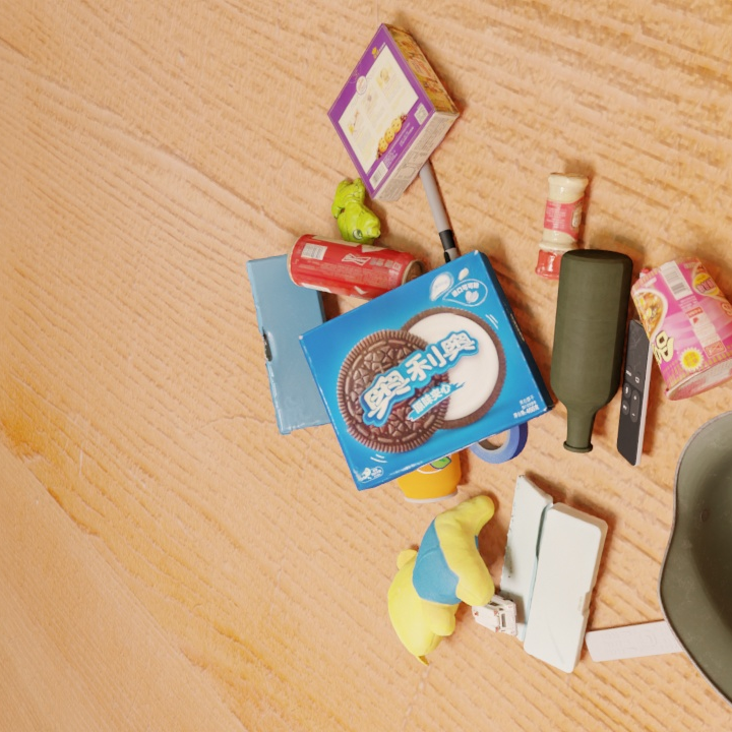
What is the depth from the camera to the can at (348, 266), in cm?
114.8
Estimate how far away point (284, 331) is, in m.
1.21
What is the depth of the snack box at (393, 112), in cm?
109.2
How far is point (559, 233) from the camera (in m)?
0.94
